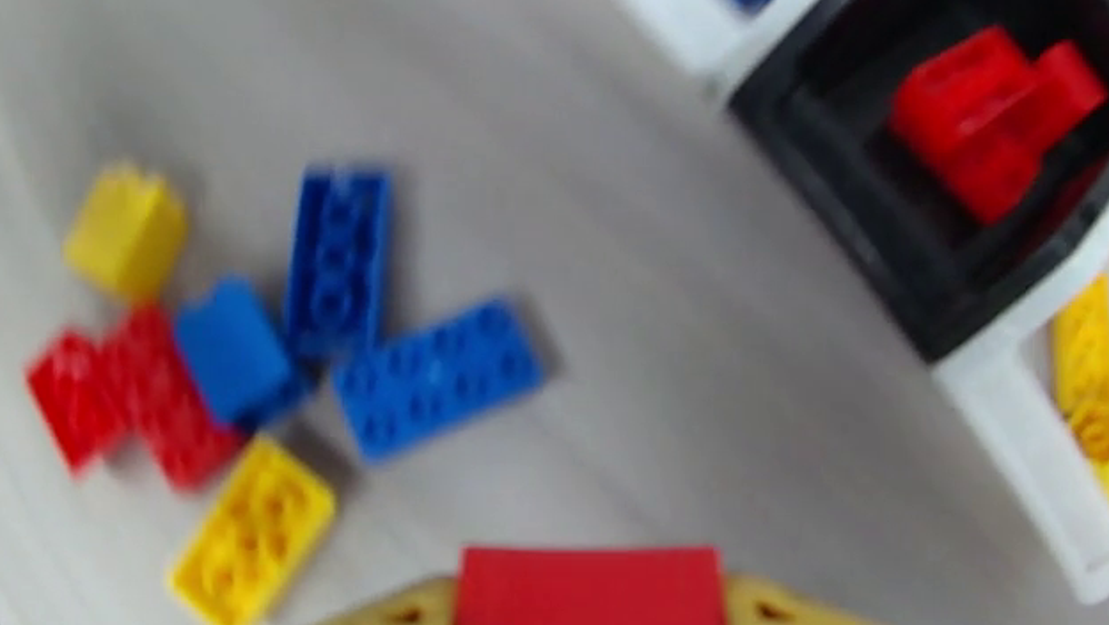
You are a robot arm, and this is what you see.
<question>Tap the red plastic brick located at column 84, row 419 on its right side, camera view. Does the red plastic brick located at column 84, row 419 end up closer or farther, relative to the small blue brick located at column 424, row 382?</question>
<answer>farther</answer>
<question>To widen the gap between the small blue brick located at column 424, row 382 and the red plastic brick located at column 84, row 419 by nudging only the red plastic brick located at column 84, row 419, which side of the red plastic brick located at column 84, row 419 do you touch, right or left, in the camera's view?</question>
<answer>right</answer>
